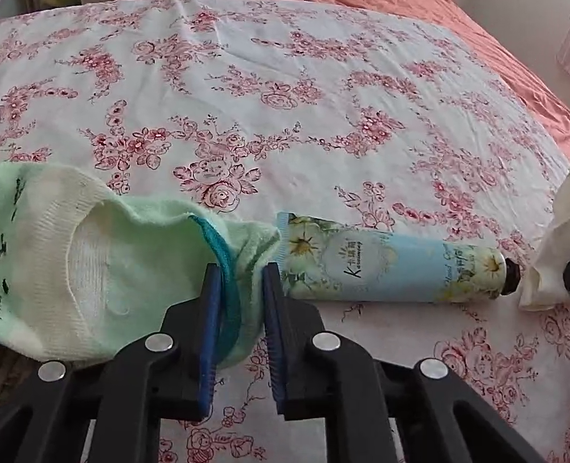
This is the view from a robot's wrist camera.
> As seen in the photo, which lies farther from the camera: the point at (525,327) or the point at (314,359)? Format: JSON
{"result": "point at (525,327)"}
> As seen in the photo, which lies farther from the camera: the point at (164,363) or the point at (319,144)? Format: JSON
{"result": "point at (319,144)"}
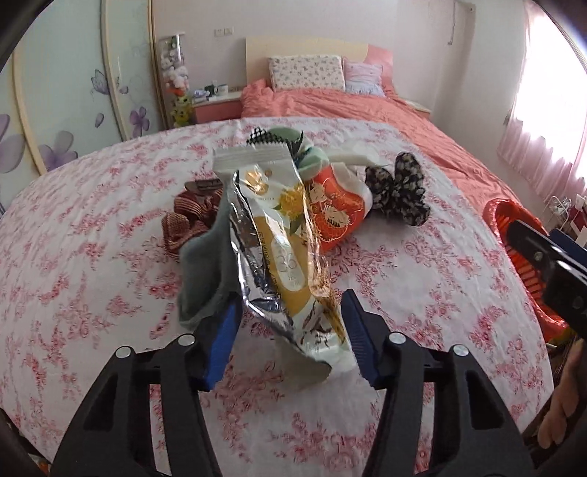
> As seen in the photo, which lies farther from the camera: the point at (357,338) or the point at (328,128)? Format: JSON
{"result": "point at (328,128)"}
> As seen in the photo, which lies farther from the camera: the point at (156,219) or the point at (236,95)? Format: JSON
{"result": "point at (236,95)"}
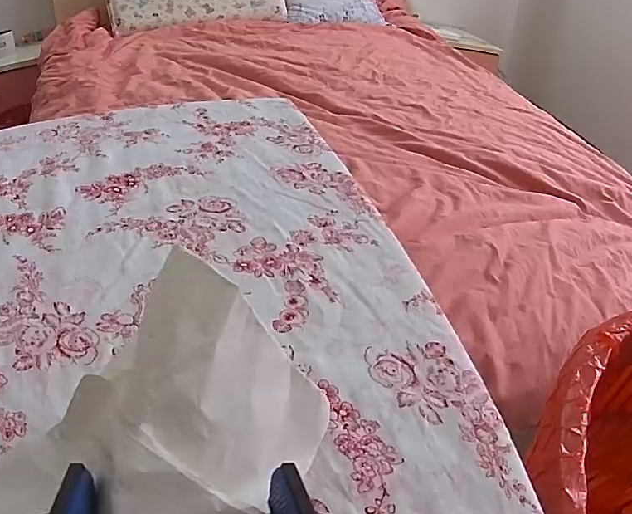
> As seen in the photo, which lies farther from the camera: the point at (337,163) or the point at (162,17)? Format: JSON
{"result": "point at (162,17)"}
> As seen in the photo, which lies farther from the camera: the point at (526,429) or the point at (512,64)? Format: JSON
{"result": "point at (512,64)"}
